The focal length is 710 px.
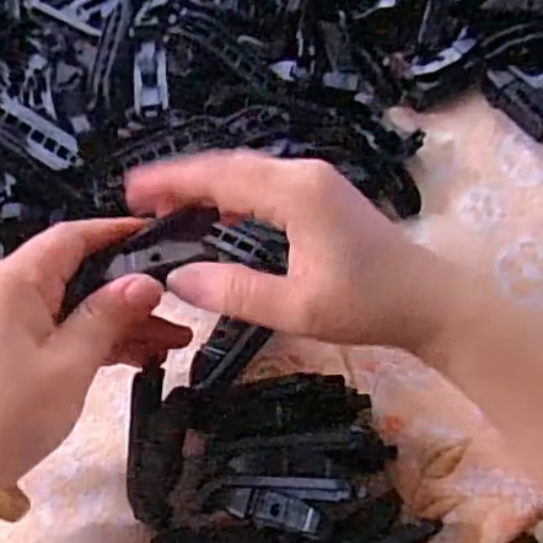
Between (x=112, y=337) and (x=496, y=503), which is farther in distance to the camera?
(x=496, y=503)

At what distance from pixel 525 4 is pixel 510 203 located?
0.13 meters

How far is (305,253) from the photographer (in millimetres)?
270

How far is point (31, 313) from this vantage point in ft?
0.82

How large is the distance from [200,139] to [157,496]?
0.18 meters

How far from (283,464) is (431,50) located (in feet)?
0.91

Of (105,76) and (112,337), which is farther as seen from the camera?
(105,76)

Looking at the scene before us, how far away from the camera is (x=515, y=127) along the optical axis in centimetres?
43.1

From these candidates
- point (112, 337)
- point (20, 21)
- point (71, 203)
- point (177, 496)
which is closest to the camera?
point (112, 337)

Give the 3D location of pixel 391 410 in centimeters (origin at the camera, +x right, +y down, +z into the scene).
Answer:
(5.8, 6.8, 33.6)

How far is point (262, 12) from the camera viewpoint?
43.2cm

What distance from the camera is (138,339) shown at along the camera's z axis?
11.94 inches

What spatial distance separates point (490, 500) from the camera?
31.2cm

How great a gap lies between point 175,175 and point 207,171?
1.4 cm

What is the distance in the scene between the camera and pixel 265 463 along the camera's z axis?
0.965 ft

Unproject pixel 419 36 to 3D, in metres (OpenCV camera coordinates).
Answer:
(0.090, -0.141, 0.446)

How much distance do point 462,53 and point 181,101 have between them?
17.6 cm

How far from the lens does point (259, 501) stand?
0.29 metres

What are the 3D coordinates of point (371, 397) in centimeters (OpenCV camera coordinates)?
(4.9, 6.2, 34.0)

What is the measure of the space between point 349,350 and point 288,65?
0.566 feet

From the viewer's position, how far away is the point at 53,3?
1.444 feet

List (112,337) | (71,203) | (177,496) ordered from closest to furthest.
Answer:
(112,337) < (177,496) < (71,203)

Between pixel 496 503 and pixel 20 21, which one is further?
pixel 20 21
